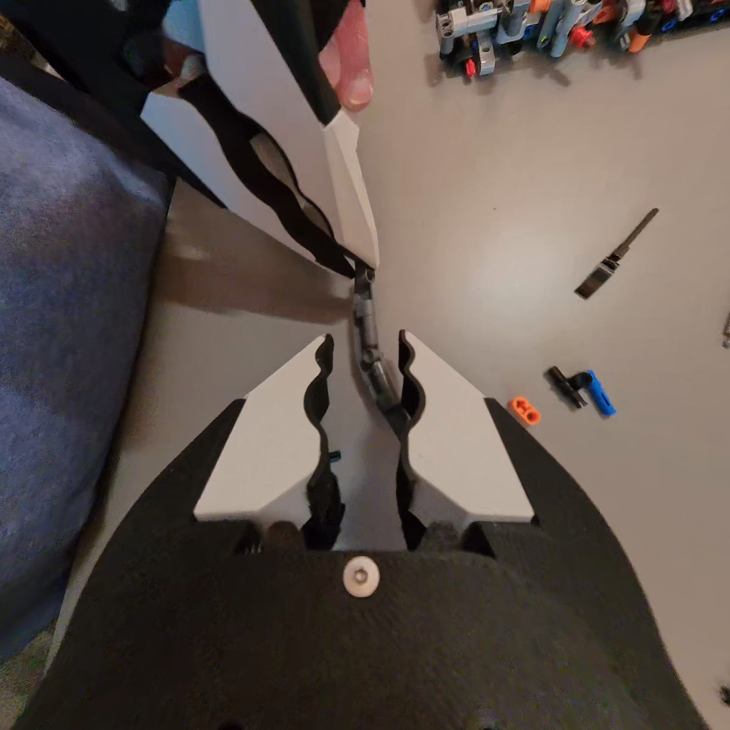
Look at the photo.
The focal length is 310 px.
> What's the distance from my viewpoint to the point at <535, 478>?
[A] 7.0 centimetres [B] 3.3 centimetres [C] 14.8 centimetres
[A]
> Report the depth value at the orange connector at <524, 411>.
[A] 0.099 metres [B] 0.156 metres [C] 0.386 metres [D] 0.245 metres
[B]
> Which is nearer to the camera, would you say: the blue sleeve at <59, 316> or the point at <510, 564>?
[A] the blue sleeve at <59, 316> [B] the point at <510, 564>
[B]
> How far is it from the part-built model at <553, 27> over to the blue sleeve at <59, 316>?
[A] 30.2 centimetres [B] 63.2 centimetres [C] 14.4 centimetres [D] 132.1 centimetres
[A]
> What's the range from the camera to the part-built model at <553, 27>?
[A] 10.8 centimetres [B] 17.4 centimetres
[B]
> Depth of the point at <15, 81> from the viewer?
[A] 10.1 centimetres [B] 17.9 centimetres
[B]
